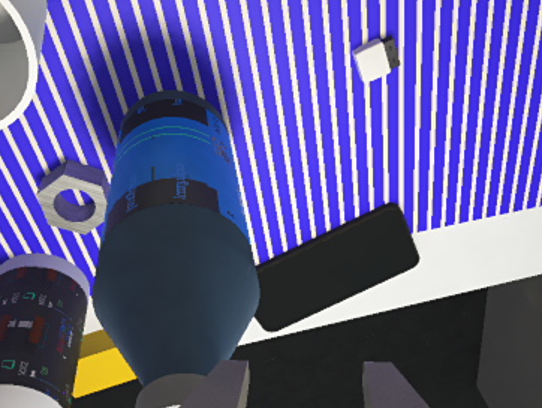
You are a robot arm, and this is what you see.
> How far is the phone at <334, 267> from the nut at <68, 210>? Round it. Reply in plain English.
About 20cm apart.
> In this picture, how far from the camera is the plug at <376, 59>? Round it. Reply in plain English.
Somewhere near 34cm.
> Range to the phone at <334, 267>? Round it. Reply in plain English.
About 42cm from the camera.
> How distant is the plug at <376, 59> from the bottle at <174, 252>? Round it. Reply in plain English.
About 20cm.
